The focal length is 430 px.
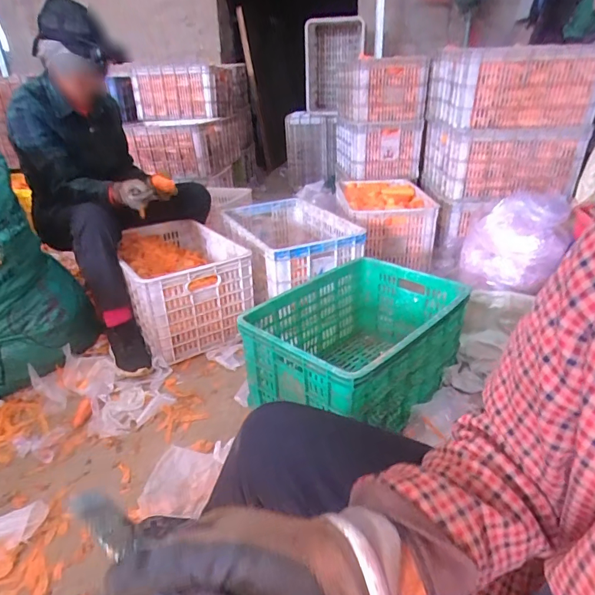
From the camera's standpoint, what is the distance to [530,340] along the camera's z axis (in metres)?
0.29

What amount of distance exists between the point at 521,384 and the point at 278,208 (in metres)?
1.53

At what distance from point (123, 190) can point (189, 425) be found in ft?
2.49

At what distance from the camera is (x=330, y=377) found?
0.80 metres

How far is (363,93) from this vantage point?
186.4 cm

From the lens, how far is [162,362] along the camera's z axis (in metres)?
1.21

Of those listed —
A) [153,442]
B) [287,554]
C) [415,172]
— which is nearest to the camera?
[287,554]

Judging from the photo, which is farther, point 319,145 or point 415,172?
point 319,145

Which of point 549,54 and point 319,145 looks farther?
point 319,145

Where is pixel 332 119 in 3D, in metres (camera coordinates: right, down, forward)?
(0.222, -1.126, 2.700)

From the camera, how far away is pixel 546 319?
0.868ft

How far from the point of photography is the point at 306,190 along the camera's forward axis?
7.573 ft

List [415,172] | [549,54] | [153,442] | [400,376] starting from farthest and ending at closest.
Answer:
[415,172] → [549,54] → [153,442] → [400,376]

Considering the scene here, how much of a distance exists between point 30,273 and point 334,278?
0.81m

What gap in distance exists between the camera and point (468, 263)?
1266 mm

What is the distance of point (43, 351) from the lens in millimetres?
1146

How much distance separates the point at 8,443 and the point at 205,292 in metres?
0.59

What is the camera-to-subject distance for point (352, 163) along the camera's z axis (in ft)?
6.63

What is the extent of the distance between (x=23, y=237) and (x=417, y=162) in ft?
5.25

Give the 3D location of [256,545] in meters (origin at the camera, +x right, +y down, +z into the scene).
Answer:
(-0.021, 0.128, 0.220)

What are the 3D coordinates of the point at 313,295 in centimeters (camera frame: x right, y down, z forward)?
(4.3, -0.5, 112.6)

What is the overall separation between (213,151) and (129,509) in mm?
1947
